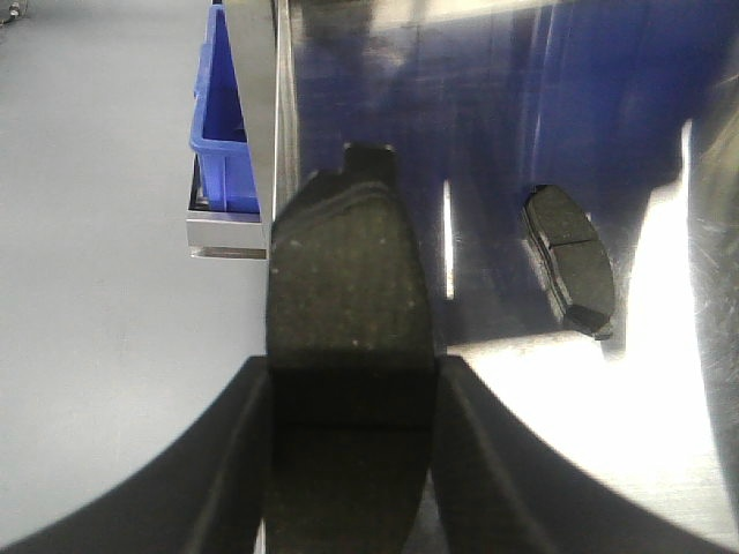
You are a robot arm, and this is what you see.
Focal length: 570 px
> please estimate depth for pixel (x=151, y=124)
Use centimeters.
160.6
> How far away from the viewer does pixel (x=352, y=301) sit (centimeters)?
10.9
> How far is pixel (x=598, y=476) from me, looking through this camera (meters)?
0.278
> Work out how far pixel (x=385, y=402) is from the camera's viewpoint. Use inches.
4.4
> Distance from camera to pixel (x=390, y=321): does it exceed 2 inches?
yes
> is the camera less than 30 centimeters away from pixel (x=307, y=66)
no
